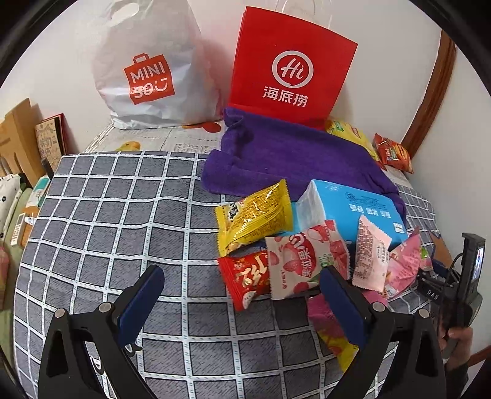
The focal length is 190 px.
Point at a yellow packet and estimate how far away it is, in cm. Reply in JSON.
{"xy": [246, 220], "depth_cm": 18.1}
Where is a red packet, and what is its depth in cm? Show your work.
Pixel: (246, 275)
Opposite edges: (225, 285), (269, 277)
Size in pixels = sqrt((269 - 225)**2 + (285 - 277)**2) = 45 px
Physical size ~ 4.1 cm
Distance = focal length * physical size / size in pixels = 190 * 4.1 / 45 = 17.3 cm
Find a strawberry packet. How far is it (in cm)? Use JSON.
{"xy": [300, 255], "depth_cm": 15.9}
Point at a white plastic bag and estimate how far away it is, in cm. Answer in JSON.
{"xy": [152, 78], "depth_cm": 24.7}
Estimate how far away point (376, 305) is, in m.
0.062
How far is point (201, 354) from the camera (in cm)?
12.5
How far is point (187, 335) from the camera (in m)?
0.135
